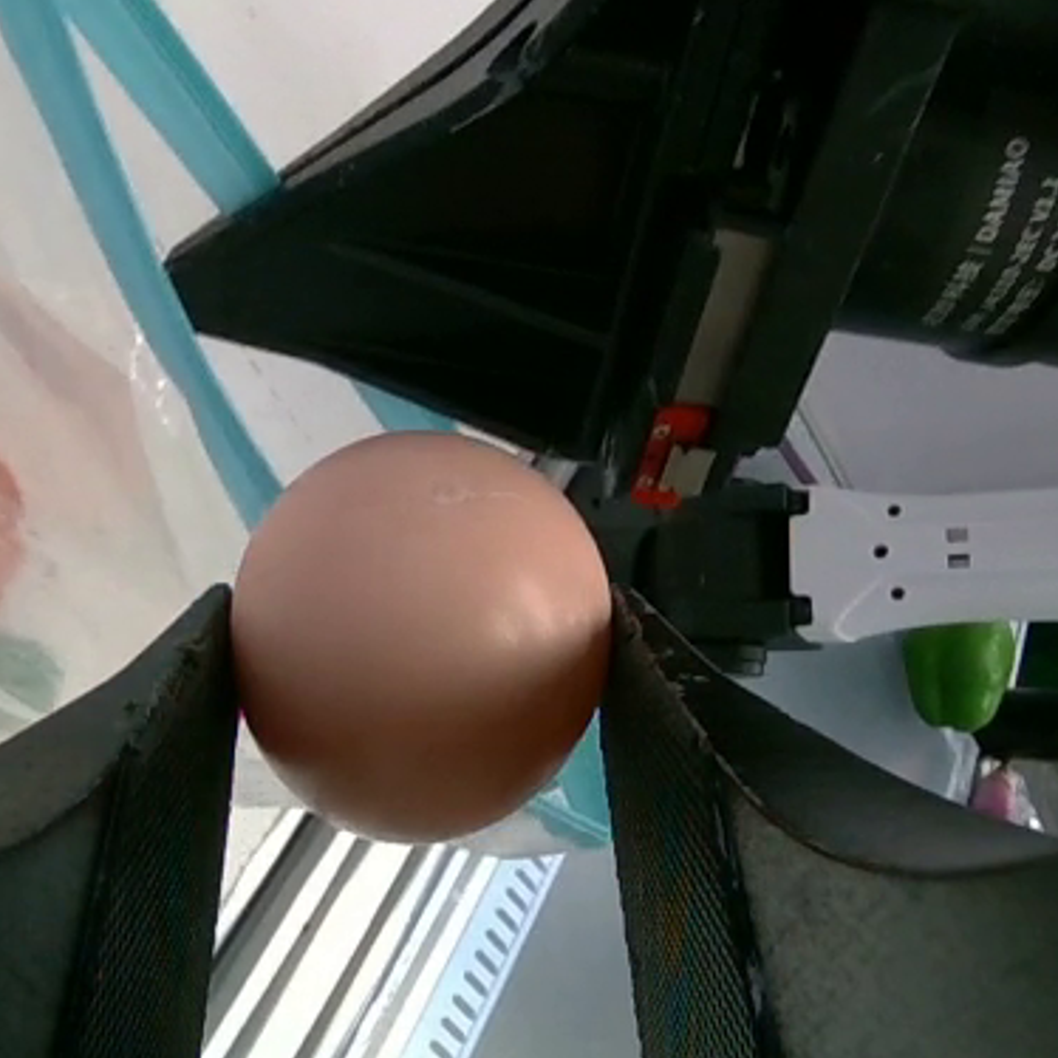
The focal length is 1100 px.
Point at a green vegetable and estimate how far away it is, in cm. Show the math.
Position in the image: (957, 666)
Opposite edges: (909, 677), (1011, 677)
Size in the image = 1011 - 909 = 102 px
True size ≈ 7.3 cm
Distance = focal length * true size / size in the image = 1100 * 7.3 / 102 = 78.7 cm
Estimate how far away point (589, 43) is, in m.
0.147
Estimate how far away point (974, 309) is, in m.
0.163
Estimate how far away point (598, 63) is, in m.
0.148
